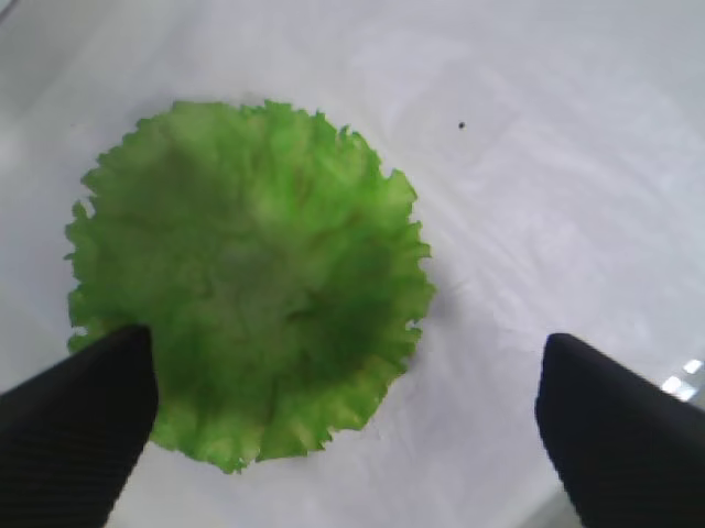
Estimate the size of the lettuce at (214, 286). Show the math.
Actual size ≈ 11.4 cm
Endpoints: (71, 291), (429, 281)
Apparent size = √((429 − 71)² + (291 − 281)²) = 358 px
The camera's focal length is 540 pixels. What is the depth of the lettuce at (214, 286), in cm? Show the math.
Depth = focal length × actual size ÷ apparent size = 540 × 11.4 ÷ 358 = 17.2 cm
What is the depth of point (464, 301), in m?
0.18
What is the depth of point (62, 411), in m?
0.09
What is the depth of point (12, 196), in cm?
20.0
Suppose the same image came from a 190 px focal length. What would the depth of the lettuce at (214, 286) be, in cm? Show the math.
Depth = focal length × actual size ÷ apparent size = 190 × 11.4 ÷ 358 = 6.1 cm
